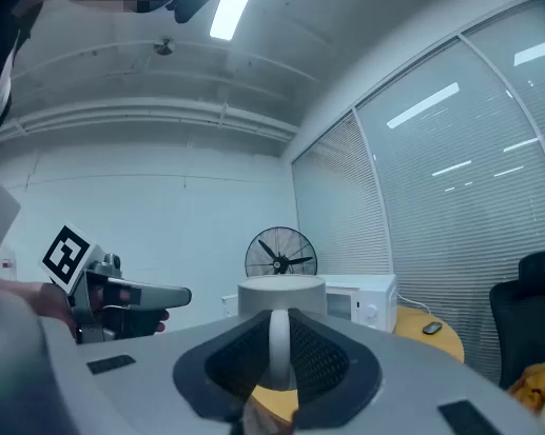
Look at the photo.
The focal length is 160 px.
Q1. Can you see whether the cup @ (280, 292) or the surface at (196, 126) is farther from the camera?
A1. the surface at (196, 126)

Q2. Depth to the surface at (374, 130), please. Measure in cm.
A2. 106.8 centimeters

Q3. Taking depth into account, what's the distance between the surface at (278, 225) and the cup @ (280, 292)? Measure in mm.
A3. 2012 millimeters

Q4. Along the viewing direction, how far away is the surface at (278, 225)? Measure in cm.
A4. 212.4 centimeters

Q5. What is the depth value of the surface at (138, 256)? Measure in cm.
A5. 139.9 centimeters

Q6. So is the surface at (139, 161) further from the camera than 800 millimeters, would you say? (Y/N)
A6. Y

